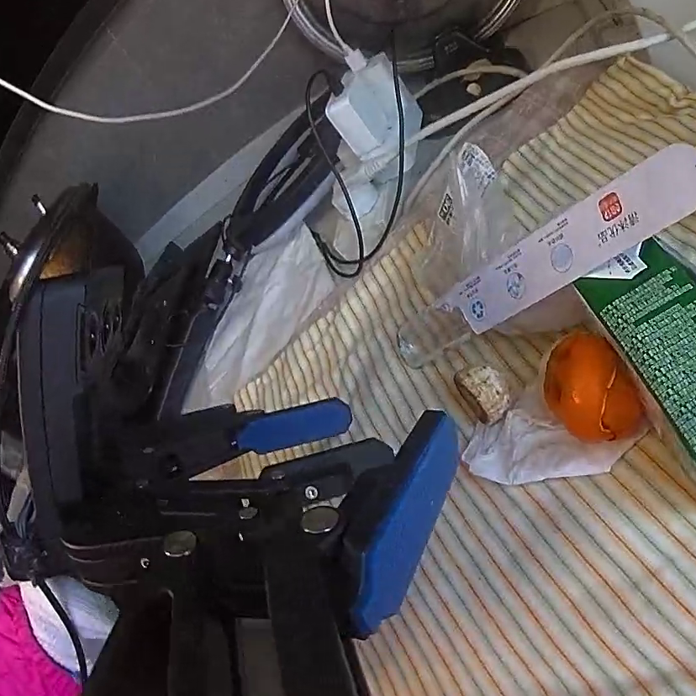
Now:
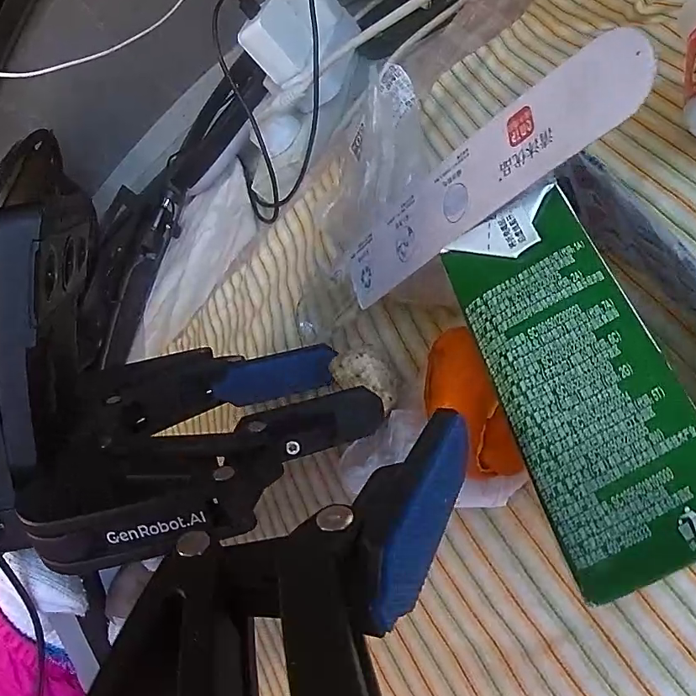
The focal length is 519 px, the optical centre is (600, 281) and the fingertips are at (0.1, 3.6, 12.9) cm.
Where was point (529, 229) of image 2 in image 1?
[638, 261]
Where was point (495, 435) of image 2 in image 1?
[613, 405]
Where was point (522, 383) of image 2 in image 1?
[649, 354]
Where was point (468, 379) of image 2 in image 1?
[594, 365]
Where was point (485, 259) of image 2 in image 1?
[607, 281]
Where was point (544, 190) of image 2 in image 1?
[639, 243]
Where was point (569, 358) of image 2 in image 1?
[677, 335]
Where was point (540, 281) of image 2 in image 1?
[651, 291]
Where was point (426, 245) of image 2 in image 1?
[539, 286]
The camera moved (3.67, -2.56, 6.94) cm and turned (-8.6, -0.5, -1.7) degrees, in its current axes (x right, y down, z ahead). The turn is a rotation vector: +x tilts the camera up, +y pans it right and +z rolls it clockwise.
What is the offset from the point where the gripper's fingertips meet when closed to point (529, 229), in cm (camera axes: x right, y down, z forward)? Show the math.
In image 1: (638, 261)
Lens distortion: small
With the camera's turn undone = (638, 261) rotated by (8.6, 0.5, 1.7) degrees = (645, 183)
Parallax in x = 645 - 529 = 116 px
Pixels from centre = 645 - 600 = 45 px
Depth = (focal length * move right - pixels from centre * move ahead) / parallax = (519 * 3.67 - 45 * 6.94) / 116 = (1904.73 - 312.3) / 116 = 1592.43 / 116 = 13.7 cm
Right of the camera = (x - centre x) * depth / focal length = (529 - 600) * 13.7 / 519 = -1.9 cm
Down from the camera = (y - centre y) * depth / focal length = (229 - 281) * 13.7 / 519 = -1.4 cm
From the fingertips = (right, down, depth) - fingertips = (-1.9, -1.4, 13.7) - (0.1, 3.6, 12.9) = (-2.0, -5.0, 0.8) cm
Between the fingers? no
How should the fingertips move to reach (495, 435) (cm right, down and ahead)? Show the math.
In image 1: (613, 405)
Lens distortion: small
With the camera's turn undone = (613, 405) rotated by (8.6, 0.5, 1.7) degrees = (615, 325)
Parallax in x = 615 - 495 = 120 px
Pixels from centre = 615 - 600 = 15 px
Depth = (focal length * move right - pixels from centre * move ahead) / parallax = (519 * 3.67 - 15 * 6.94) / 120 = (1904.73 - 104.1) / 120 = 1800.63 / 120 = 15.0 cm
Right of the camera ≈ -3.2 cm
Down from the camera ≈ 4.6 cm
From the fingertips = (right, down, depth) - fingertips = (-3.2, 4.6, 15.0) - (0.1, 3.6, 12.9) = (-3.3, 1.0, 2.1) cm
Between the fingers? no
